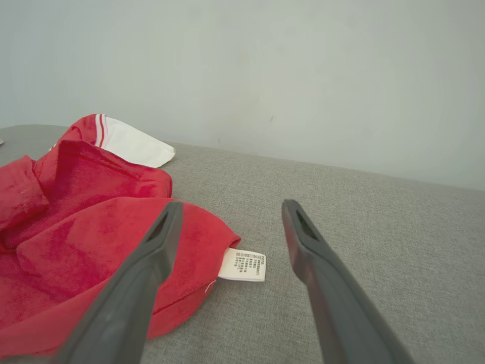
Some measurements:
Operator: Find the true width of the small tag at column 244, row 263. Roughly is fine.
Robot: 32 millimetres
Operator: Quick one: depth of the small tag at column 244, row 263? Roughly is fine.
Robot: 181 millimetres
